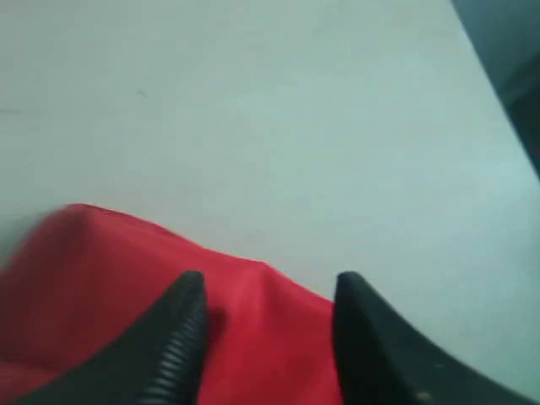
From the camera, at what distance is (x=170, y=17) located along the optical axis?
403mm

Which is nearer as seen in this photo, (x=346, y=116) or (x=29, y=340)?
(x=29, y=340)

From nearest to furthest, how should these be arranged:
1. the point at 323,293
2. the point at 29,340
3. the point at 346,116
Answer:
the point at 29,340 → the point at 323,293 → the point at 346,116

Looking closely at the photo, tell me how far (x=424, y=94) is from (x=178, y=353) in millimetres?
406

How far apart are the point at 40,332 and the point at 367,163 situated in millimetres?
302

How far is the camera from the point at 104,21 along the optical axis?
39.0 cm

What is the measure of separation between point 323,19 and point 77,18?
238 mm

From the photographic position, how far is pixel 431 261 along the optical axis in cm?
37.5

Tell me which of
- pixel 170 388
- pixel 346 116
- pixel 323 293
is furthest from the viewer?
pixel 346 116

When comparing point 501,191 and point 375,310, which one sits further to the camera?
point 501,191

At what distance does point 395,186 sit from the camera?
392mm

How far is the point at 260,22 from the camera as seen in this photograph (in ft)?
1.374

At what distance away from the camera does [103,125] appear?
364 millimetres

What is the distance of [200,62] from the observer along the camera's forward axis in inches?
15.56

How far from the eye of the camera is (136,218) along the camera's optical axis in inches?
13.65

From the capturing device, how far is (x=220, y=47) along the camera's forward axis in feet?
1.323

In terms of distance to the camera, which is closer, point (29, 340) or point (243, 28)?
point (29, 340)

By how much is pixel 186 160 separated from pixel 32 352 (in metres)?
0.184

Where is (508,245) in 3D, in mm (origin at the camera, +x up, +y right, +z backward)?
(-55, 223, -391)

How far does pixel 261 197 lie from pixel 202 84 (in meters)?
0.121

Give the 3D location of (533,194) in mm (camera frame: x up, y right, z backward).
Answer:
(-8, 260, -412)

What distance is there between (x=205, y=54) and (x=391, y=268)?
0.860ft

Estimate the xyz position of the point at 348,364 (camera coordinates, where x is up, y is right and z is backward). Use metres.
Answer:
(-0.043, 0.019, -0.102)
